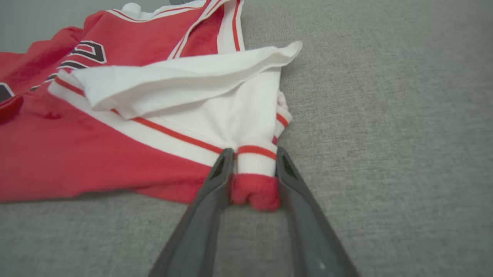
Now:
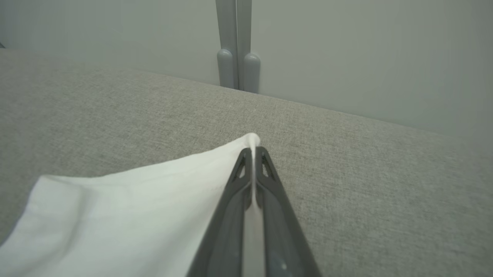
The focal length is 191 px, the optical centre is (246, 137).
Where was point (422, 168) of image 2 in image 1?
out of view
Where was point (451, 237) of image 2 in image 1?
out of view
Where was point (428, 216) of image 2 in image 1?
out of view
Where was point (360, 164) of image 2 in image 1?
out of view
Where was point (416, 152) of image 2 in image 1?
out of view
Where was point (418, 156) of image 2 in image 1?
out of view
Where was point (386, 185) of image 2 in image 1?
out of view
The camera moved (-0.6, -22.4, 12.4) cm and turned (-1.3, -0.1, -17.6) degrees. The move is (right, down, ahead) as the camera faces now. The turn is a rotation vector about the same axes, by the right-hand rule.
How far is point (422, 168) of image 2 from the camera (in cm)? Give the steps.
In image 1: out of view, so can't triangulate
Estimated depth ≈ 14.3 cm
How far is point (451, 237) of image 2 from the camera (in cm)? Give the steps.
In image 1: out of view, so can't triangulate
Estimated depth ≈ 10.9 cm
